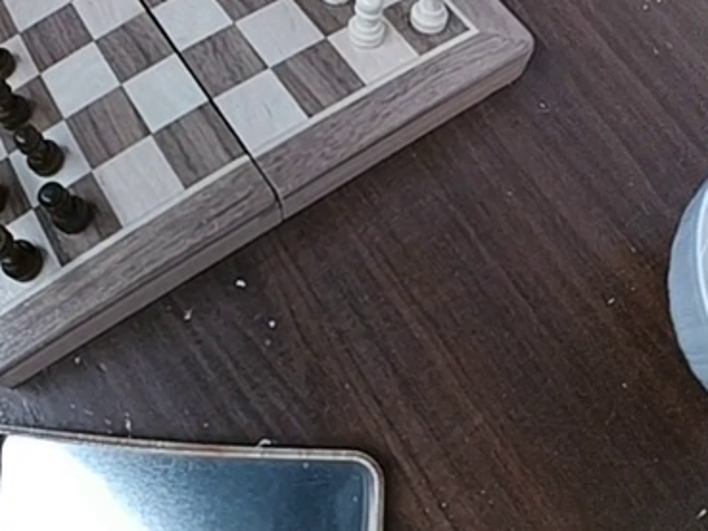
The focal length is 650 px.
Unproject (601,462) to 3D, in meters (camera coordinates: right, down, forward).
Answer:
(0.106, 0.084, 0.256)

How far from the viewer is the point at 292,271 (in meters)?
0.27

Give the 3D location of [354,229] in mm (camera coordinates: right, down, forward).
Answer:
(0, -16, 279)

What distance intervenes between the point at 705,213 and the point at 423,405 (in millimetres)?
137

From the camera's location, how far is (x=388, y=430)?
0.26 m

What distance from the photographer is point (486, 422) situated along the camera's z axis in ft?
0.85

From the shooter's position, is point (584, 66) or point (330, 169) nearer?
point (330, 169)

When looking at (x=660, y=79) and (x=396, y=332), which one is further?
(x=660, y=79)

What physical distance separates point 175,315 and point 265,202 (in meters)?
0.06

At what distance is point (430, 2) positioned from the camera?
27.2 cm

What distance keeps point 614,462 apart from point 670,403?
0.126 feet

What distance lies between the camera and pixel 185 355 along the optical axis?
25.9 cm

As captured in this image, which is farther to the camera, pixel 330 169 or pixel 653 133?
pixel 653 133

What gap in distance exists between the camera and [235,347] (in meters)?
0.26

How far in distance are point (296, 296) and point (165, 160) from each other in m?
0.08

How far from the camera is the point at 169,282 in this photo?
0.26 m

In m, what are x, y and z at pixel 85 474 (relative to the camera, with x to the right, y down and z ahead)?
(-0.108, 0.086, 0.240)

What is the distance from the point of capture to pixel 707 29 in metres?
0.33

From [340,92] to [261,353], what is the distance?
0.372 feet

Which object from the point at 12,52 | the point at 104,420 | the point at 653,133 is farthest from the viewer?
the point at 653,133

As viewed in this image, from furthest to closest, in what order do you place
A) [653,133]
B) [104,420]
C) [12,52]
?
[653,133]
[12,52]
[104,420]

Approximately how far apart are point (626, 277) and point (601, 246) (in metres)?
0.02

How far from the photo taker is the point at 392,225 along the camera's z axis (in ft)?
0.92
